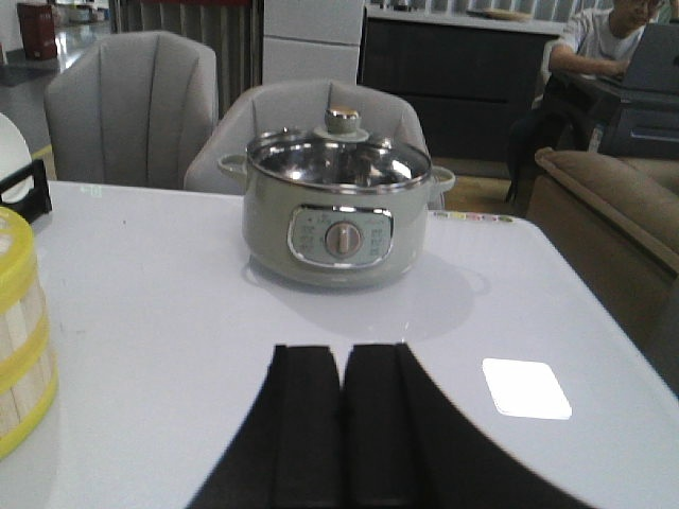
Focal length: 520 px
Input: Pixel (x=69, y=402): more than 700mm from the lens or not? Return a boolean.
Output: false
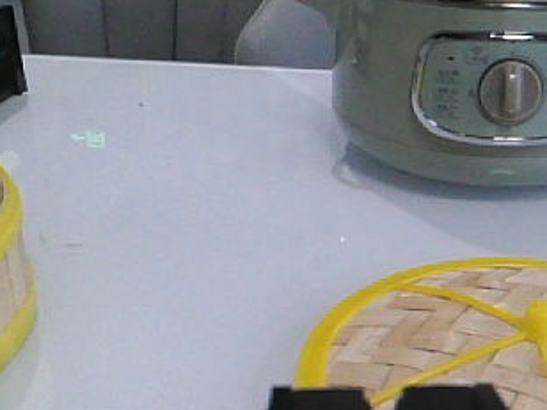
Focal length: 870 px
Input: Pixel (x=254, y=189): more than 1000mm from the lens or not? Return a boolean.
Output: false
